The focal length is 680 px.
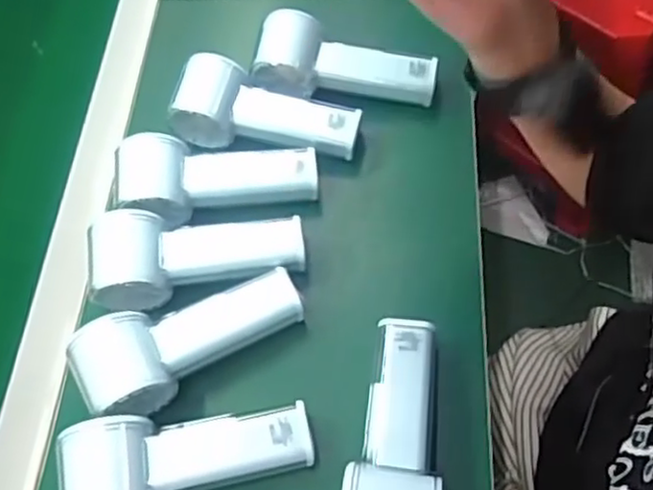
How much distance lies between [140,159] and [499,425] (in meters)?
0.40

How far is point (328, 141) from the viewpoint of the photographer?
541 mm

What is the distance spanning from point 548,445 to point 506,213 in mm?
884

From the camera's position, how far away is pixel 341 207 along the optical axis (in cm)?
55.0

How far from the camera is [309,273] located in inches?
20.25

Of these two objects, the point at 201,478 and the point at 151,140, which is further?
the point at 151,140

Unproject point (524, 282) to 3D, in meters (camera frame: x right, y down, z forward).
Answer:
(0.395, 0.075, 1.343)

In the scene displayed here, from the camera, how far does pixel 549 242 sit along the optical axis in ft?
4.40

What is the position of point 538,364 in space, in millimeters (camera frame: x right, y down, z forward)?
(201, 114, 638)

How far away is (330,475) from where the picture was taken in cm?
44.7

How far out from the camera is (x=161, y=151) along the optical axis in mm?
521

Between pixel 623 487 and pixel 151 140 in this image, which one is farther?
pixel 151 140

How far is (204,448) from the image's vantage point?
42.5 cm

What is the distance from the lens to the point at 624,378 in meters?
0.52

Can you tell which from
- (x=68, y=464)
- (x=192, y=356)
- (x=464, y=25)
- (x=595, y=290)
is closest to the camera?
(x=464, y=25)

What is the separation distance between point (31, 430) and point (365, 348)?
24.8cm

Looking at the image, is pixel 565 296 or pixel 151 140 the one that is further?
pixel 565 296

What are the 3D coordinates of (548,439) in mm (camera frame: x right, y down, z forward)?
(176, 155, 536)

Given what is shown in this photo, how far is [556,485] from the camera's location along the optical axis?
0.52 metres

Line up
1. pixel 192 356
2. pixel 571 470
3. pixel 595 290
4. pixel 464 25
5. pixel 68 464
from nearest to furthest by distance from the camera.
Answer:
pixel 464 25 → pixel 68 464 → pixel 192 356 → pixel 571 470 → pixel 595 290

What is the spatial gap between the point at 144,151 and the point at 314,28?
6.93 inches

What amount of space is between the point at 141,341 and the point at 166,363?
2.2cm

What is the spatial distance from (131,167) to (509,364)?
0.40 metres
